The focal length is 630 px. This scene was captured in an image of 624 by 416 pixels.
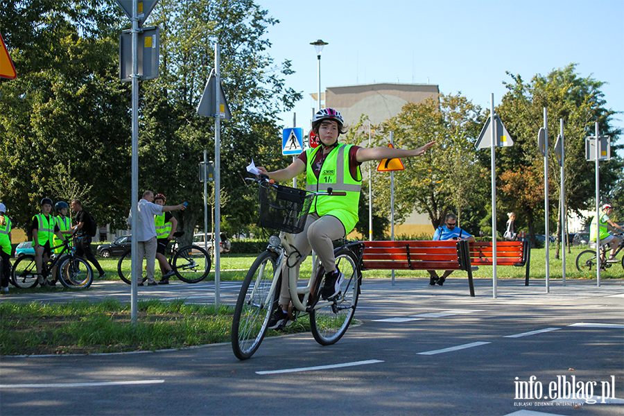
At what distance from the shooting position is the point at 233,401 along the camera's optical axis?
12.5 ft

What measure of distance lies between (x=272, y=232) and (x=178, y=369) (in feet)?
4.83

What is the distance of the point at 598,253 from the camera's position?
41.3 feet

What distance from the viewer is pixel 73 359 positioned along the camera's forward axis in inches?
206

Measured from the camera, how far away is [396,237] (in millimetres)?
56531

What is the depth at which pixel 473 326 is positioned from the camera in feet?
23.5

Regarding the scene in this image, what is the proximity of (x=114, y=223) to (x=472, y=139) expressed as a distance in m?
27.1

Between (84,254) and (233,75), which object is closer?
(84,254)

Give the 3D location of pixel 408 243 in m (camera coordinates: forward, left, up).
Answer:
(12.05, -1.84, -0.67)

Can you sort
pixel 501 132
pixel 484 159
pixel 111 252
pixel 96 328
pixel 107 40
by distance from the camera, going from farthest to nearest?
pixel 484 159 > pixel 111 252 > pixel 107 40 > pixel 501 132 > pixel 96 328

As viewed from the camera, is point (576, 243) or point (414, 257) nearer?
point (414, 257)

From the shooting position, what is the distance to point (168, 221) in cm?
1419

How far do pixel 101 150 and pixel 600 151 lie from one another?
2847 cm

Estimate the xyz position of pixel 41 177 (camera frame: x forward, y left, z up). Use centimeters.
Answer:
(3581, 1544, 172)

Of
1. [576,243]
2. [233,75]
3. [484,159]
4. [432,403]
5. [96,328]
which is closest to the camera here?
[432,403]

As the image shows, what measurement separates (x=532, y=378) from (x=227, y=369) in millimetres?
2220

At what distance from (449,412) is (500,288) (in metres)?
9.34

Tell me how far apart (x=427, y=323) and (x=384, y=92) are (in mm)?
62298

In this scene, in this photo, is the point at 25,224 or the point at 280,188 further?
the point at 25,224

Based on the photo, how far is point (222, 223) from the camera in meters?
63.0

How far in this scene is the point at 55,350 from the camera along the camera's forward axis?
18.1 ft

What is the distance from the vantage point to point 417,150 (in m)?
5.77

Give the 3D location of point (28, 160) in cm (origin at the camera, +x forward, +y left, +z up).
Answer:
(3594, 1625, 272)
